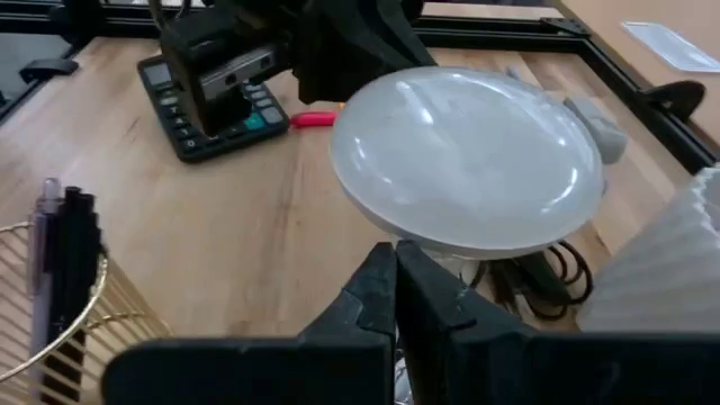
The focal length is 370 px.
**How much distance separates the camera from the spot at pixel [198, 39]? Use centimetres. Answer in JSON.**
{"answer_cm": 15.7}

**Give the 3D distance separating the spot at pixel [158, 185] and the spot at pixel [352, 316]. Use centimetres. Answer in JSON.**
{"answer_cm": 31.5}

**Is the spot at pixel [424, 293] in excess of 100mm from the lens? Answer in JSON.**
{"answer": false}

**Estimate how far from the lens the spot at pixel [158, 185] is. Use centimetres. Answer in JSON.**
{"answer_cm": 32.2}

